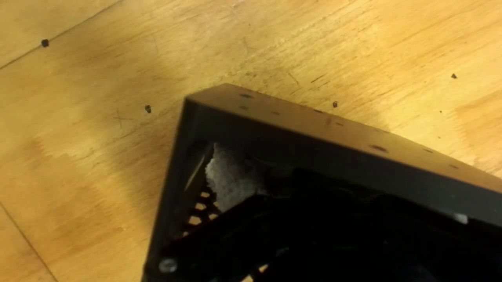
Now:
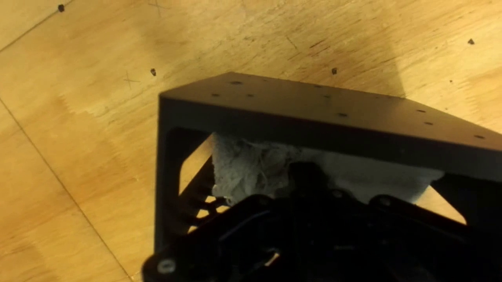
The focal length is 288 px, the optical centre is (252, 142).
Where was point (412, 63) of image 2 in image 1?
[406, 95]
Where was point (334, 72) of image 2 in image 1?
[335, 105]
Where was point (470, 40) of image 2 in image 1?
[452, 75]
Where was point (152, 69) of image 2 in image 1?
[147, 106]
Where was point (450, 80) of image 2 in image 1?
[440, 111]
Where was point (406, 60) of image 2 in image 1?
[400, 93]
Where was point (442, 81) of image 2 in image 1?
[433, 111]
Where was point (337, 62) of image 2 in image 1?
[337, 96]
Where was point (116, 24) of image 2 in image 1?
[108, 60]
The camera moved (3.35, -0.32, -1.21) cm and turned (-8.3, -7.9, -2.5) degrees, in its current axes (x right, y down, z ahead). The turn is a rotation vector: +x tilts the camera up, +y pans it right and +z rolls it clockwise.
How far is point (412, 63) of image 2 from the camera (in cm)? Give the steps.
Same point in image 1: (406, 95)
Lens distortion: small
With the camera's turn undone = (406, 95) rotated by (8.3, 7.9, 2.5) degrees = (472, 53)
Parallax in x = 472 - 412 = 60 px
Pixels from centre = 472 - 252 = 220 px
Depth = (focal length * move right - pixels from centre * move ahead) / parallax = (288 * 3.35 - 220 * (-1.21)) / 60 = (964.8 - (-266.2)) / 60 = 1231 / 60 = 20.5 cm
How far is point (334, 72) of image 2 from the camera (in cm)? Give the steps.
Same point in image 1: (335, 105)
Lens distortion: small
With the camera's turn undone = (335, 105) rotated by (8.3, 7.9, 2.5) degrees = (386, 63)
Parallax in x = 386 - 334 = 52 px
Pixels from centre = 386 - 252 = 134 px
Depth = (focal length * move right - pixels from centre * move ahead) / parallax = (288 * 3.35 - 134 * (-1.21)) / 52 = (964.8 - (-162.14)) / 52 = 1126.94 / 52 = 21.7 cm
